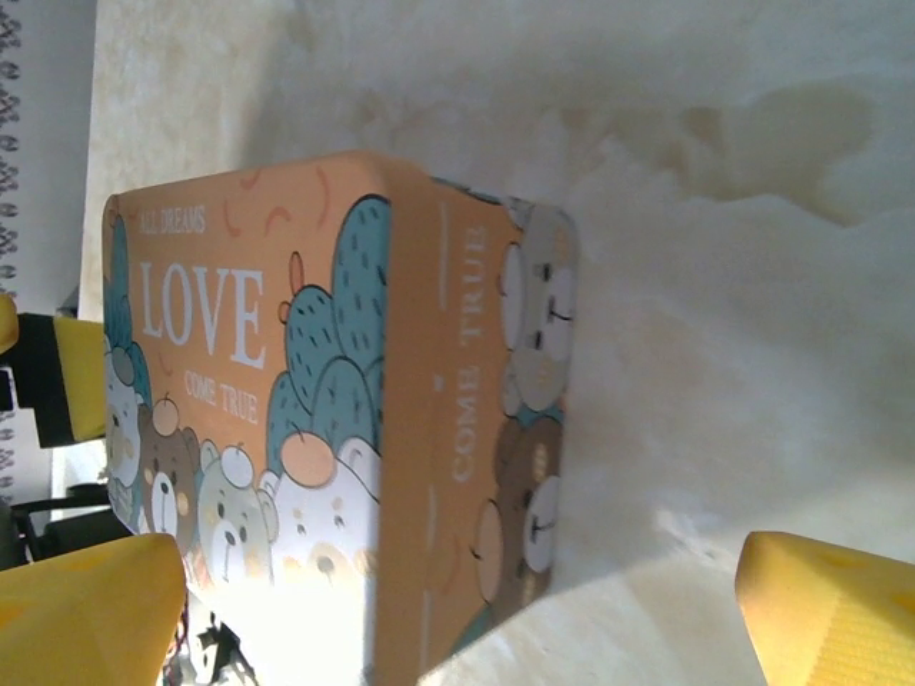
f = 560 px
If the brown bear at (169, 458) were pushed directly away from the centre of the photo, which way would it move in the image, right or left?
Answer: Left.
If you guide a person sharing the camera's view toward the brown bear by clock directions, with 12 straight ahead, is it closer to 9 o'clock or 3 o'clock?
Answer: 9 o'clock.
